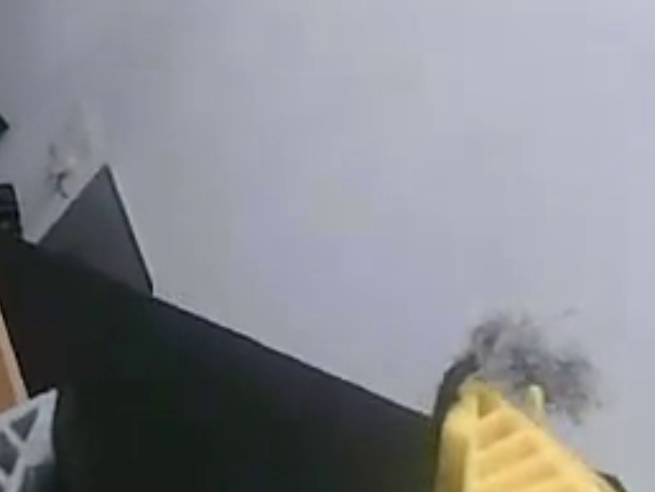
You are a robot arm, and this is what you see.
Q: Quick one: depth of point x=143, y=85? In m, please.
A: 1.37 meters
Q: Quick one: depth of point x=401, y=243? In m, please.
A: 1.10 meters
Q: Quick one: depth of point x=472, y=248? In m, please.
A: 1.05 meters
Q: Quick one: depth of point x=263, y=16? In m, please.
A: 1.29 meters
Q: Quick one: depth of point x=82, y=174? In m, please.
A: 1.44 meters
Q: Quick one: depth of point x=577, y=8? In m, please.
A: 1.05 meters
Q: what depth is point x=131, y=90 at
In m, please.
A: 1.38 meters
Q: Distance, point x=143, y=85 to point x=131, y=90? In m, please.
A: 0.02 meters
